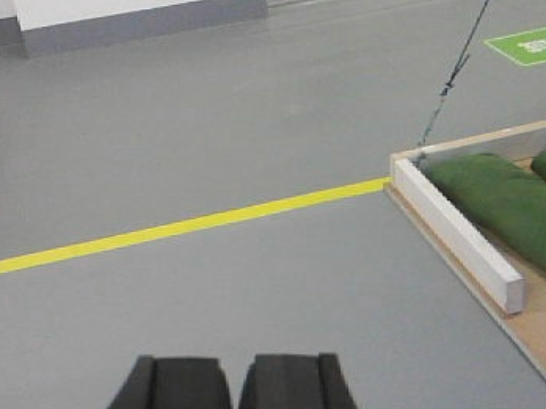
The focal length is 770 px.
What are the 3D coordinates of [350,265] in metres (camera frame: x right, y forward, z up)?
(0.162, 1.625, -0.128)

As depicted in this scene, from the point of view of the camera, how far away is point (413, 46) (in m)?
2.653

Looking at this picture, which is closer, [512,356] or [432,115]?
[512,356]

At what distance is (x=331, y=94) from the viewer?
2.385 metres

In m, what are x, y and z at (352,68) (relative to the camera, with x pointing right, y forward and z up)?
(0.258, 2.556, 0.447)

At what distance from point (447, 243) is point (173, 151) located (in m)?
0.880

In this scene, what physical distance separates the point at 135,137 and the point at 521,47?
1.270 meters

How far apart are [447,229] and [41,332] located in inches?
33.26

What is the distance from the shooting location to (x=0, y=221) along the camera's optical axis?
192.6cm

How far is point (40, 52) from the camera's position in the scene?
297.1cm

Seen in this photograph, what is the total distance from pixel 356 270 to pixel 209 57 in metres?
1.402

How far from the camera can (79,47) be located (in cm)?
299.6

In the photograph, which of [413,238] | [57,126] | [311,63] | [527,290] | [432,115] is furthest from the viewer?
[311,63]

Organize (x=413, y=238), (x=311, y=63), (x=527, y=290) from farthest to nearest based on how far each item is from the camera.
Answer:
(x=311, y=63) > (x=413, y=238) > (x=527, y=290)

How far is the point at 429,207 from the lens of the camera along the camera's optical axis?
1.665 m

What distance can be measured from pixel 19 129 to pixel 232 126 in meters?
0.689

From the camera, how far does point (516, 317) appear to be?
4.655 ft

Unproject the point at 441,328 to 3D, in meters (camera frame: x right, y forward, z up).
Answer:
(0.308, 1.435, -0.227)

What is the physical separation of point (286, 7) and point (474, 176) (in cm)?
169.1

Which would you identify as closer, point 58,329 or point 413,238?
point 58,329

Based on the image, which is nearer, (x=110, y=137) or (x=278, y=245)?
(x=278, y=245)

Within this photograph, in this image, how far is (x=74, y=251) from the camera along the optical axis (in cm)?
177.8

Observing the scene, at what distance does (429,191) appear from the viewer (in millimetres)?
1672
